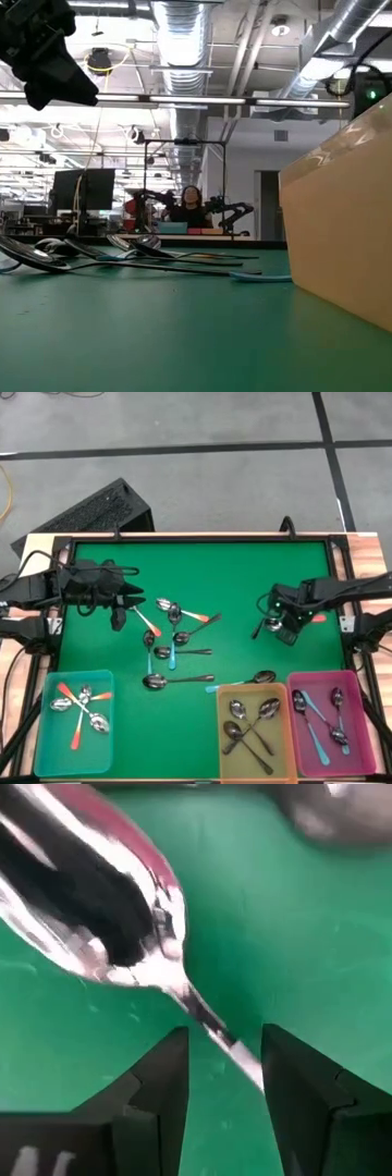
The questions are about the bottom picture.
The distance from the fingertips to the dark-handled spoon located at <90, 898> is 5.7 cm.
